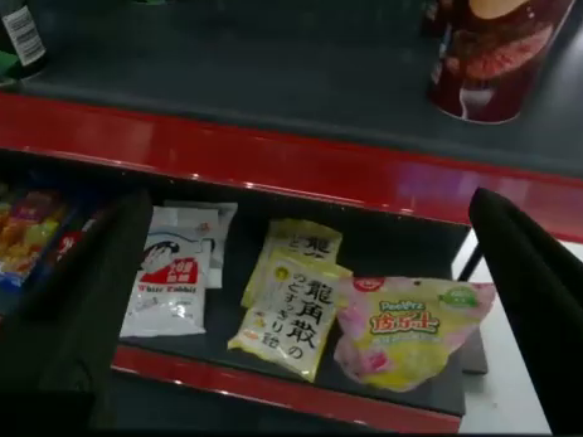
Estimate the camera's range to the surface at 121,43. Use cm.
34.8 cm.
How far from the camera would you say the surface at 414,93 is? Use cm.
31.2 cm.
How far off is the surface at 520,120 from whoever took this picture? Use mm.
293 mm.
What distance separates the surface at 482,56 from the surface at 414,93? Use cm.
6.1 cm.
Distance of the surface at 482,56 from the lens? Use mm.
257 mm.
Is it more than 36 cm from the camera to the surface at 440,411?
Yep.
